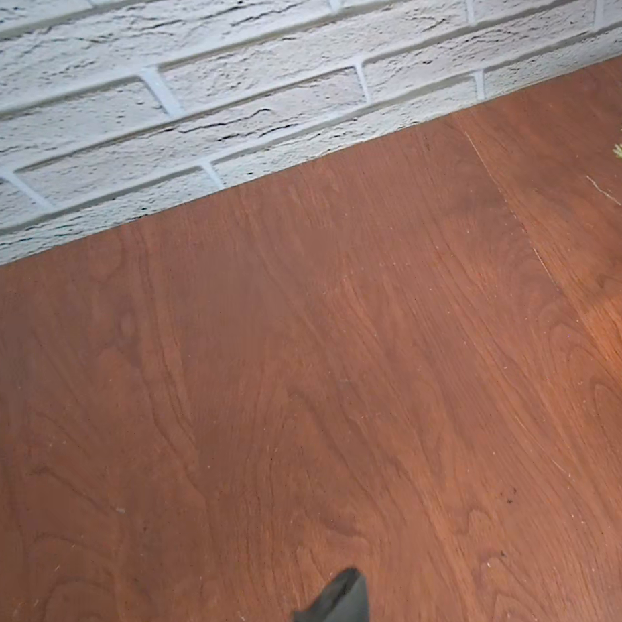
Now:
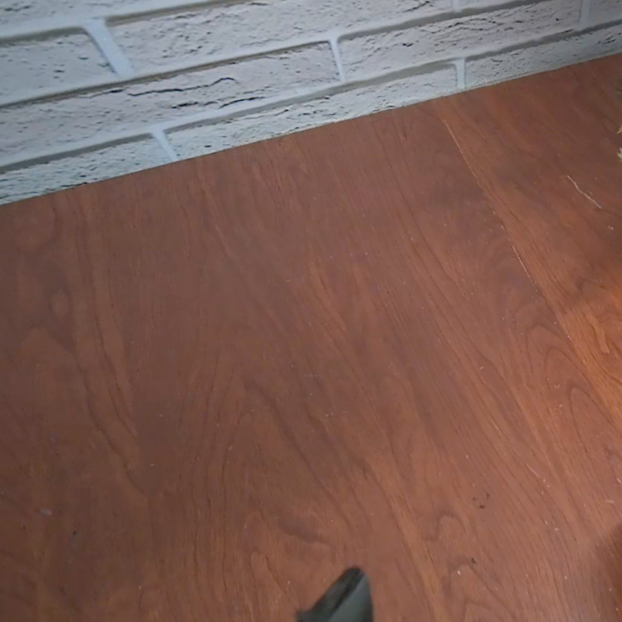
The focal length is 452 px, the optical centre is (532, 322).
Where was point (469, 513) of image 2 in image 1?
[497, 507]
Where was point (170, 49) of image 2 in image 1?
[213, 87]
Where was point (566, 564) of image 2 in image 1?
[594, 557]
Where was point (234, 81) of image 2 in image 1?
[270, 111]
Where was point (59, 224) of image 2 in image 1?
[125, 253]
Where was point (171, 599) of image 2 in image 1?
[227, 589]
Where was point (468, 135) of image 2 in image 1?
[488, 144]
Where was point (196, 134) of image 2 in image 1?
[239, 163]
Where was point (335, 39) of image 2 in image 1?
[359, 64]
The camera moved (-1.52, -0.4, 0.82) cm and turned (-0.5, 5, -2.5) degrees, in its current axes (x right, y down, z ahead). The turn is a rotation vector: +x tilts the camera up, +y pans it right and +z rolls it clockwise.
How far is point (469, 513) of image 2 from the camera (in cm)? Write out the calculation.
Match in image 1: (497, 507)
Lens distortion: small, but non-square pixels can throw off triangulation
Depth by eye ≈ 32.8 cm
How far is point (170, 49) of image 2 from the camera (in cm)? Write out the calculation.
Match in image 1: (213, 87)
Lens distortion: small, but non-square pixels can throw off triangulation
Depth by eye ≈ 38.7 cm
